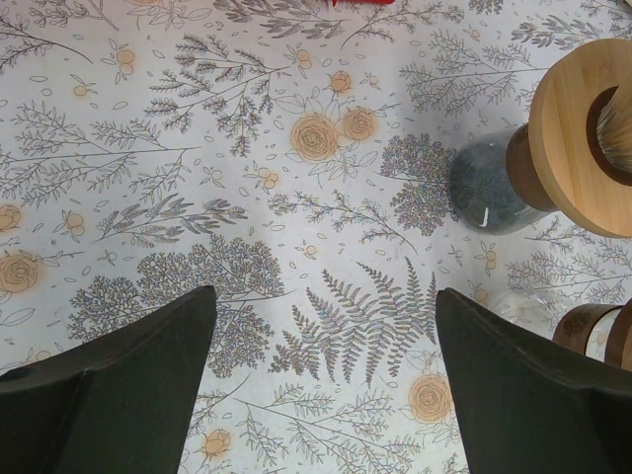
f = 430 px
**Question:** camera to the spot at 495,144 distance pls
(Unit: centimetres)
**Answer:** 32.6 centimetres

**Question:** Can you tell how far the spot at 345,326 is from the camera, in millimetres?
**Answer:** 342 millimetres

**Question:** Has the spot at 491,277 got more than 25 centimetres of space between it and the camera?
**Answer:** yes

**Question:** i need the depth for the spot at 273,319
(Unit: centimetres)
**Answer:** 33.2 centimetres

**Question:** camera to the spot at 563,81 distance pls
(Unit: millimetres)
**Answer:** 236 millimetres

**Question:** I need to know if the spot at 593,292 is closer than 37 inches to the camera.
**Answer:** yes

